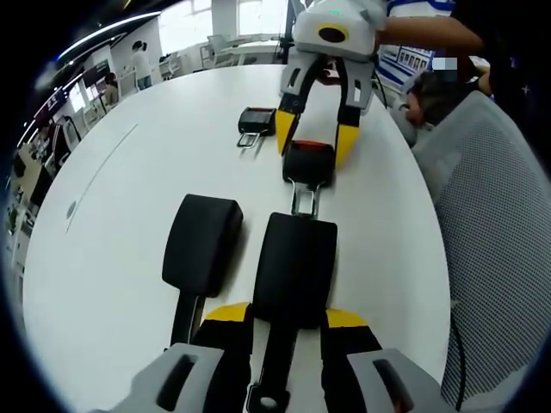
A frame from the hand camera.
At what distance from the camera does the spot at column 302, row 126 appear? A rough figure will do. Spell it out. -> Twenty-five centimetres
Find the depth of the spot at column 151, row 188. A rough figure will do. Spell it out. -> Eighteen centimetres
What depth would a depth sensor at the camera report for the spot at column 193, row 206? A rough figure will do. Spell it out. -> Fourteen centimetres
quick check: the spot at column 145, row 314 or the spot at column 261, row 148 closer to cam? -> The spot at column 145, row 314
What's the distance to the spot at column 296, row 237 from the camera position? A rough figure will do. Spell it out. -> Thirteen centimetres
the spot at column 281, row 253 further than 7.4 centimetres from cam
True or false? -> True
